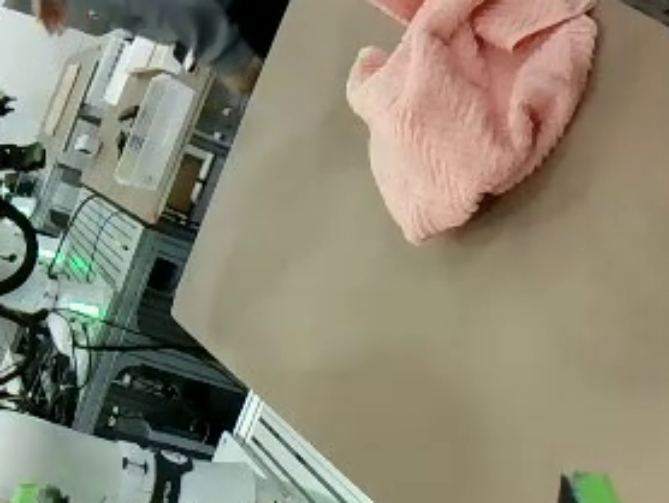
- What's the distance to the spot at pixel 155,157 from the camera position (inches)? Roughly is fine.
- The depth is 81 inches.
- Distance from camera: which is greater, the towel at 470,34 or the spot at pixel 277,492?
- It's the spot at pixel 277,492.
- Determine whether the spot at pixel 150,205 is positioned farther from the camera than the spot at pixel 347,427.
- Yes
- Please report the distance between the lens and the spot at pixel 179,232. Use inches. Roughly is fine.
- 79 inches from the camera.
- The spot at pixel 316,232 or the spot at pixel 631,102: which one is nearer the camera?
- It looks like the spot at pixel 631,102 is nearer.
